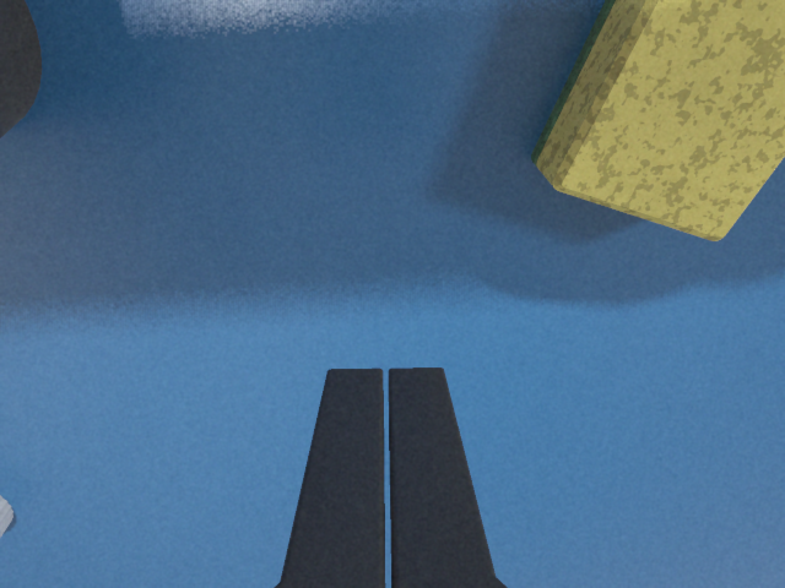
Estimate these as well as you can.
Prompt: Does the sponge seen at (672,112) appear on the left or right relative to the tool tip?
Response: right

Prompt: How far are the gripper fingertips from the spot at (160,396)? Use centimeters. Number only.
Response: 16.7

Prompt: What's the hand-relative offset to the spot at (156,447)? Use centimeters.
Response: 10.8 to the left; 12.3 down; 10.1 forward

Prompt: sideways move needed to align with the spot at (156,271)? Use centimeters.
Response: 8.4 to the left

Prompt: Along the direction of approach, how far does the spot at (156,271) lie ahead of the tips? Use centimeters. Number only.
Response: 10.0

